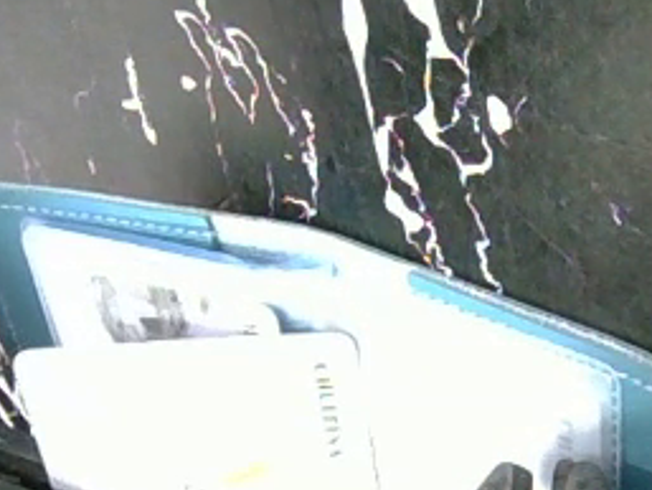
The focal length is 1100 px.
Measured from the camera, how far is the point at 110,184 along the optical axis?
0.238 meters

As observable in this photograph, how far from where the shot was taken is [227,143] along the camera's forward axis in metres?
0.197

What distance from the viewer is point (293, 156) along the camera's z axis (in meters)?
0.181

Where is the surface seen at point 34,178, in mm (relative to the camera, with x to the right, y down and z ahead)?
(-62, -14, 268)

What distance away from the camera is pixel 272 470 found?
0.190 m

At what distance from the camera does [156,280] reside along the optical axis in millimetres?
202

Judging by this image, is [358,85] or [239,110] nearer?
[358,85]

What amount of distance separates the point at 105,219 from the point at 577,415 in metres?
0.099

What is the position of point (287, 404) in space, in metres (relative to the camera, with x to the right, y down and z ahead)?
(-0.006, 0.026, 0.185)

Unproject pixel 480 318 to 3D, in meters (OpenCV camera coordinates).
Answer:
(0.022, 0.010, 0.158)

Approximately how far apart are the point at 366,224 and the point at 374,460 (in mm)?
42

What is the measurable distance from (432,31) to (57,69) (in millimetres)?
110

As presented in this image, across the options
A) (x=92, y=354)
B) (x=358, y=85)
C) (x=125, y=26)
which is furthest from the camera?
(x=125, y=26)

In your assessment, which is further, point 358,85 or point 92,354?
point 92,354

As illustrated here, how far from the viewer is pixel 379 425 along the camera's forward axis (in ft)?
0.599

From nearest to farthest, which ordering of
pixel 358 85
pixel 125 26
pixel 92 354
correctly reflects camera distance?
1. pixel 358 85
2. pixel 92 354
3. pixel 125 26

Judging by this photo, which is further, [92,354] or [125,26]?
[125,26]

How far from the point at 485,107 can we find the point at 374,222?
0.113ft

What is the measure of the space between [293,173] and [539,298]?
5.1 cm

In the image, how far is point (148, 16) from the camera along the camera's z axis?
0.653ft

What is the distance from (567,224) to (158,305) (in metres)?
0.089

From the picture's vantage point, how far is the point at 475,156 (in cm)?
14.7

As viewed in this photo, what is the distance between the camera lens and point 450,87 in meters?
0.146
